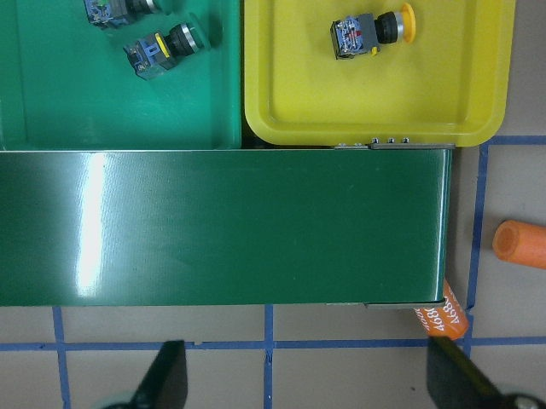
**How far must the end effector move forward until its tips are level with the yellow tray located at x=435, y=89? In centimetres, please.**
about 28.3 centimetres

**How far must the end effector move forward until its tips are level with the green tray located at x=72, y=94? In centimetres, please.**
about 27.4 centimetres

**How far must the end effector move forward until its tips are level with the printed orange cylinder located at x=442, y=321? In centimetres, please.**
about 25.1 centimetres

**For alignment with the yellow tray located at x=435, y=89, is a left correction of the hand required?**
nope

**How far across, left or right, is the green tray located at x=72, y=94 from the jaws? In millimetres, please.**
left: 225 millimetres

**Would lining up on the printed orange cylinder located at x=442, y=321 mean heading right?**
yep

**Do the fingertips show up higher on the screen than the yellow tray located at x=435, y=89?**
nope

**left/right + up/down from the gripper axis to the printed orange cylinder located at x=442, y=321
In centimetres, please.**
right: 16.5 centimetres, then down: 9.5 centimetres

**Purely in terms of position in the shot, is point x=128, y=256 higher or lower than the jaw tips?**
higher

